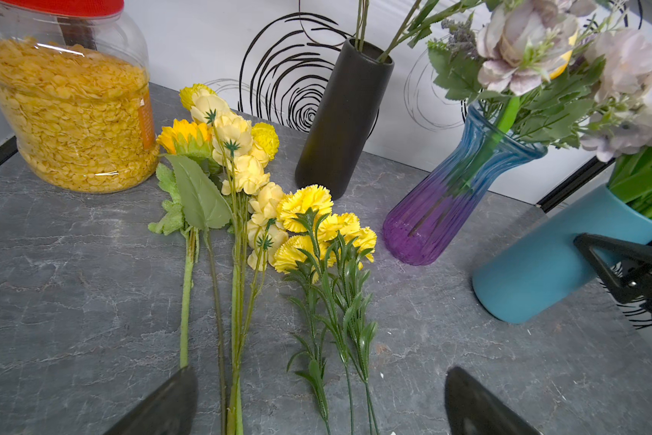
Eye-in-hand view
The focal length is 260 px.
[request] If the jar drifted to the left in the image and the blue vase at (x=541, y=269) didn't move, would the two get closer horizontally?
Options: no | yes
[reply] no
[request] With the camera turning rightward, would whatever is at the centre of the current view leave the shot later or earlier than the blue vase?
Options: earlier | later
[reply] earlier
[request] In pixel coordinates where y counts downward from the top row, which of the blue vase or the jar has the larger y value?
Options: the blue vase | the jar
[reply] the blue vase
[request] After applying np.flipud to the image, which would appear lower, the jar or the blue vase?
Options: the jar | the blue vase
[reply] the jar
